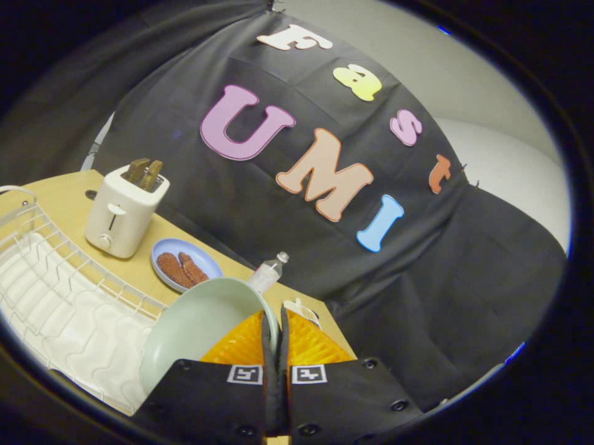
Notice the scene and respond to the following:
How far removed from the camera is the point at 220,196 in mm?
740

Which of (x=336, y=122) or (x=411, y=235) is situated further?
(x=411, y=235)

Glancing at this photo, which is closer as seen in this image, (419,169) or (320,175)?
(320,175)

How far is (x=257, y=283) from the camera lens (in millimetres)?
497

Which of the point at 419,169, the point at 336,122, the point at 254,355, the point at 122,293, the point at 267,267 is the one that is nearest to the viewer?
the point at 254,355

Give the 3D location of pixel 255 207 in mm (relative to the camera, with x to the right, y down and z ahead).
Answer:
(-162, -67, 789)

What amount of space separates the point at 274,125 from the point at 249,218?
1.458 feet

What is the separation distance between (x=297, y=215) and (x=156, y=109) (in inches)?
32.00

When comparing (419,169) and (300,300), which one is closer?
(300,300)

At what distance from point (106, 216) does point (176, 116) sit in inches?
23.04

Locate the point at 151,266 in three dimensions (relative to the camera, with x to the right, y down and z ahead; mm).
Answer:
(-341, 118, 378)

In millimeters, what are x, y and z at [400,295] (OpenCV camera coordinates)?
(640, 494, 1049)

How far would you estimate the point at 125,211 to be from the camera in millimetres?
284

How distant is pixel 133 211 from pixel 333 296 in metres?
0.988

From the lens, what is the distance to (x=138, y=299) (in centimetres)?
26.6

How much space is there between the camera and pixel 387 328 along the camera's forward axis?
960mm

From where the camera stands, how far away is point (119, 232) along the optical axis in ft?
0.948

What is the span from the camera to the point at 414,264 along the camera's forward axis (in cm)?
111.8

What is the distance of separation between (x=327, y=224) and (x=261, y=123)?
559mm

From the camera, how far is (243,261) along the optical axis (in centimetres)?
83.5

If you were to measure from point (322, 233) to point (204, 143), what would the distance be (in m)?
0.652

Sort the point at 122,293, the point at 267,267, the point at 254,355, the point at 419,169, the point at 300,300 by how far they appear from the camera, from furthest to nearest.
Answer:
the point at 419,169
the point at 300,300
the point at 267,267
the point at 122,293
the point at 254,355

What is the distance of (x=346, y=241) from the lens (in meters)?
0.936
